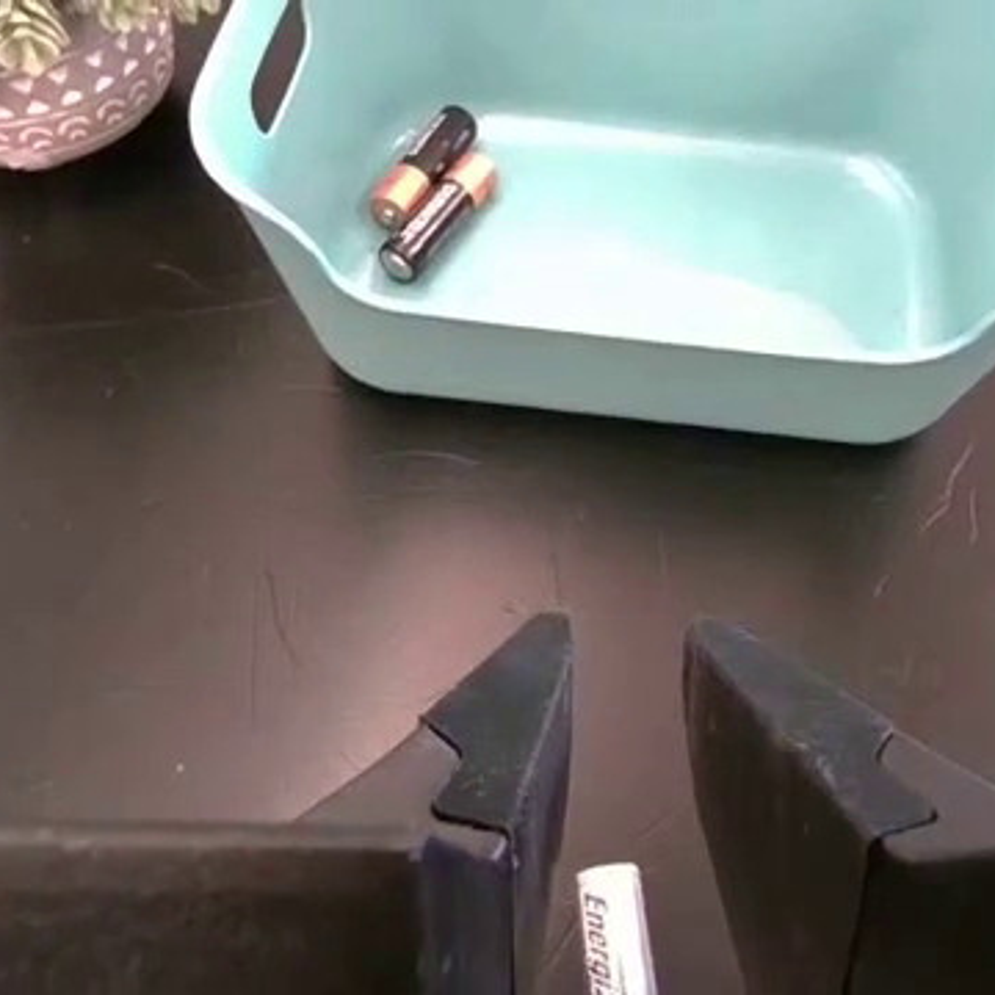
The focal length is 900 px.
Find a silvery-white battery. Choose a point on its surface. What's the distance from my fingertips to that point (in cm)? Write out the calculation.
Where the fingertips would meet: at (630, 663), depth ≈ 11.0 cm
Silvery-white battery: at (609, 935), depth ≈ 18.3 cm
Ahead = object depth - fingertip depth = 18.3 - 11.0 = 7.3 cm
Right of the fingertips ≈ 0.3 cm
Down from the fingertips ≈ 6.9 cm
Total distance = √(ahead² + right² + down²) = √(7.3² + 0.3² + 6.9²) = 10.0 cm
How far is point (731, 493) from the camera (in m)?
0.239
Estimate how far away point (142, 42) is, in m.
0.265
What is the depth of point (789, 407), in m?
0.218
